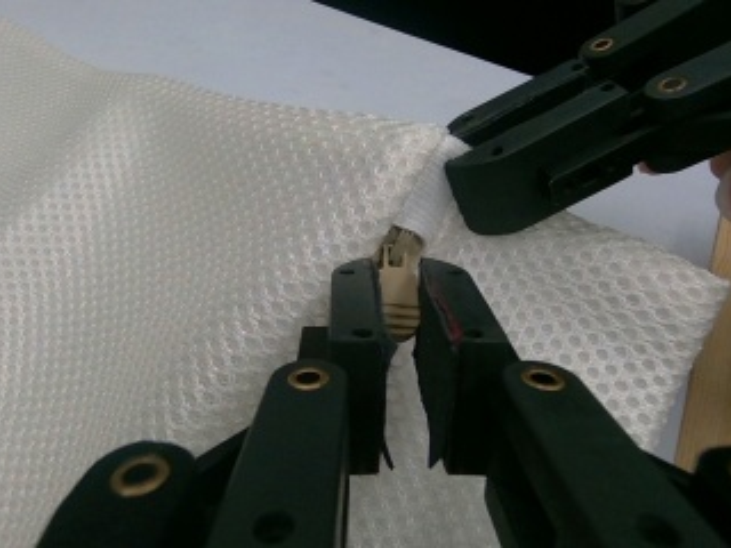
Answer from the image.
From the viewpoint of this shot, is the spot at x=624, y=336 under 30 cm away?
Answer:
yes
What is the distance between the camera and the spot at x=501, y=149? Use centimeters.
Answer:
~12.2 cm
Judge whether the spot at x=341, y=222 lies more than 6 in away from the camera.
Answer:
no
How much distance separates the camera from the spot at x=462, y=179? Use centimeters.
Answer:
~12.7 cm
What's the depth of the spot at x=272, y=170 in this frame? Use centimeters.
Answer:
~13.5 cm
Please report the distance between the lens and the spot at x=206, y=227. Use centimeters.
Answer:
~15.9 cm
